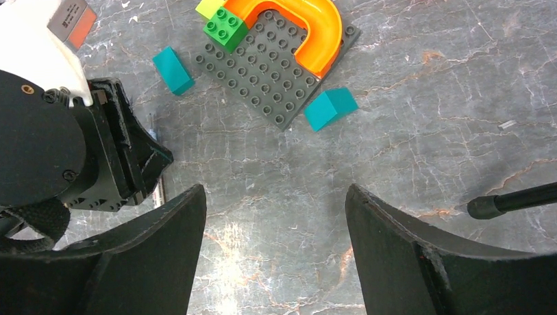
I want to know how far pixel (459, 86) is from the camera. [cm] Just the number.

27.4

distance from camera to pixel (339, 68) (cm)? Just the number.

29.7

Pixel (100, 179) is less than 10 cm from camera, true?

No

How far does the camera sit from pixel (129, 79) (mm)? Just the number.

341

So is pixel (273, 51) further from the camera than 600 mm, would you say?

No

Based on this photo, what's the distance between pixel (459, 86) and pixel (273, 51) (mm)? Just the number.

181

